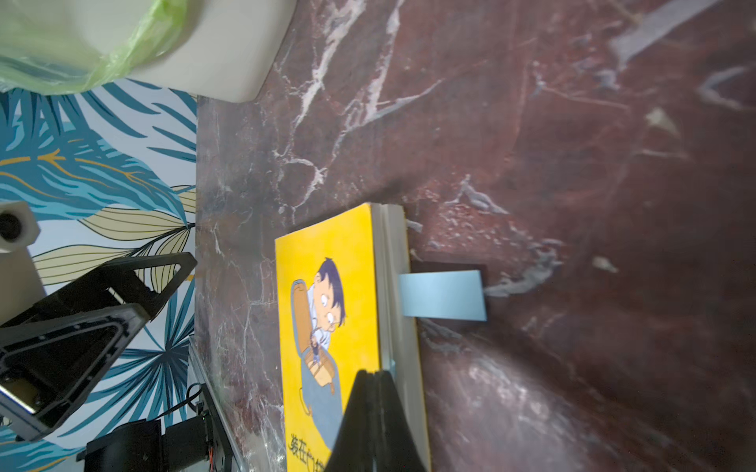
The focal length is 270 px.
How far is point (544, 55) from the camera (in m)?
0.094
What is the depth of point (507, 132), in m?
0.103
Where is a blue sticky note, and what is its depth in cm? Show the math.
Location: (443, 295)
Edge pixels: (400, 299), (484, 295)
Size in the image = √((484 − 400)² + (299 − 295)²) = 84 px
Actual size ≈ 4.0 cm
Distance = focal length × actual size / size in the image = 270 × 4.0 / 84 = 12.9 cm
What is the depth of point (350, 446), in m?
0.063
